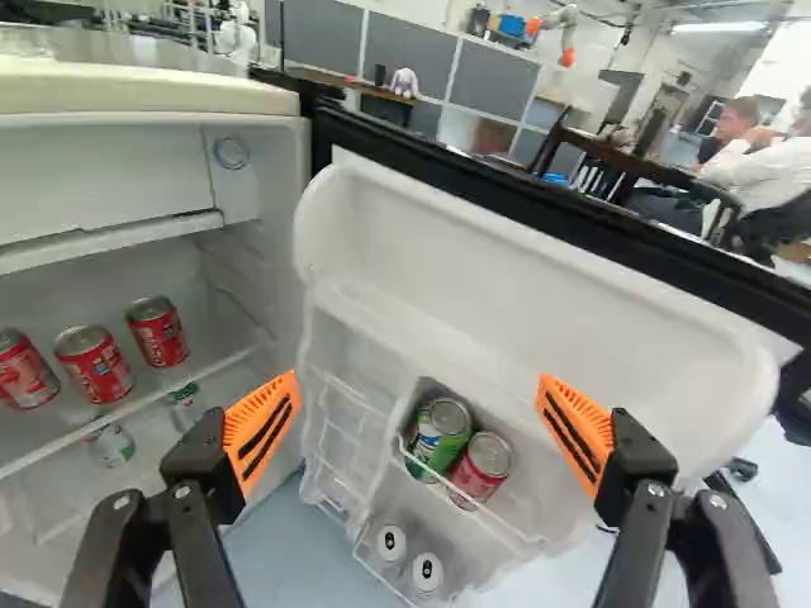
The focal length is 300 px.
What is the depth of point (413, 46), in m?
2.66
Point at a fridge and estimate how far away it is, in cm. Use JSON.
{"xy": [319, 241], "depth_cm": 31.5}
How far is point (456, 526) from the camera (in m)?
0.45
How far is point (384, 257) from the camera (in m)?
0.34
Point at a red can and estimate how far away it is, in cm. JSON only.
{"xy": [153, 319], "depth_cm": 41.6}
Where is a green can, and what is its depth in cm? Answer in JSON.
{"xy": [444, 427], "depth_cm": 35.0}
